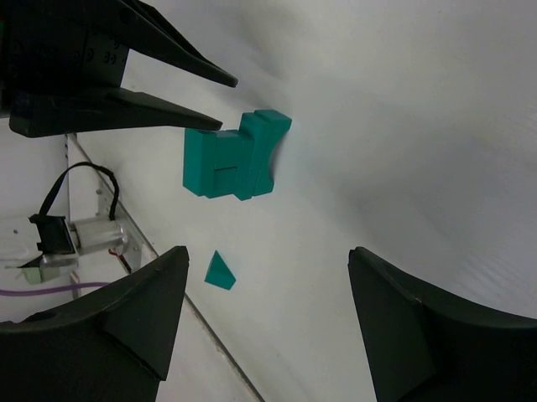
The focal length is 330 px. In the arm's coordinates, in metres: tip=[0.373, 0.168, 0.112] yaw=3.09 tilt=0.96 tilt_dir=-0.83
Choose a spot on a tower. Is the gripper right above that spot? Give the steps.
Tower: at (231, 159)
Spot straight below the gripper: (396, 204)
Error right in the image ≈ -0.114 m
Error up in the image ≈ 0.028 m
Image right, in the arm's axes = (cos(yaw), sin(yaw)) = (cos(3.09), sin(3.09)) = (-0.999, 0.052)
Image up, in the arm's axes = (-sin(yaw), cos(yaw)) = (-0.052, -0.999)
Move = error right × image right + error up × image up = -0.114 × (-0.999, 0.052) + 0.028 × (-0.052, -0.999) = (0.112, -0.034) m
Goal = tip + move = (0.373, 0.168) + (0.112, -0.034) = (0.485, 0.134) m
Length of the move = √(0.112² + (-0.034)²) = 0.117 m
Lined up (within 0.02 m)? 0.117 ≥ 0.02, so no
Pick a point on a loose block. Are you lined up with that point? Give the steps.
Loose block: at (220, 272)
Spot straight below the gripper: (396, 204)
Error right in the image ≈ -0.206 m
Error up in the image ≈ -0.118 m
Image right, in the arm's axes = (cos(yaw), sin(yaw)) = (cos(3.09), sin(3.09)) = (-0.999, 0.052)
Image up, in the arm's axes = (-sin(yaw), cos(yaw)) = (-0.052, -0.999)
Move = error right × image right + error up × image up = -0.206 × (-0.999, 0.052) + (-0.118) × (-0.052, -0.999) = (0.212, 0.107) m
Goal = tip + move = (0.373, 0.168) + (0.212, 0.107) = (0.585, 0.275) m
Length of the move = √(0.212² + 0.107²) = 0.237 m
Lined up (within 0.02 m)? 0.237 ≥ 0.02, so no
